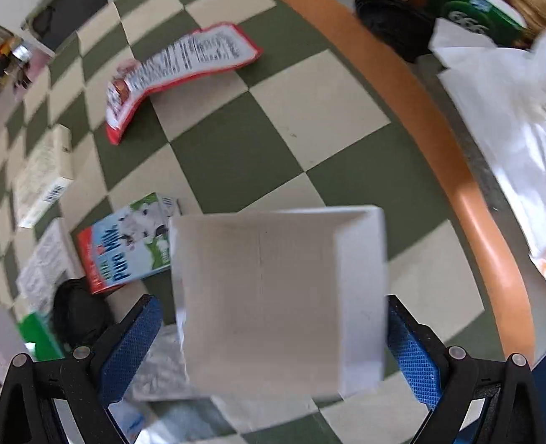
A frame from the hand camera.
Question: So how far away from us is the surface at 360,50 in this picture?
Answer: Roughly 7 inches

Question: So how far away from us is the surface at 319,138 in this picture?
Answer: Roughly 7 inches

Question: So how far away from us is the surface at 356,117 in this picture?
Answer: Roughly 7 inches

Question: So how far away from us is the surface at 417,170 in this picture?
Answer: Roughly 7 inches

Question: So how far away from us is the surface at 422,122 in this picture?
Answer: Roughly 6 inches

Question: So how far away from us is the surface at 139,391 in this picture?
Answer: Roughly 8 inches

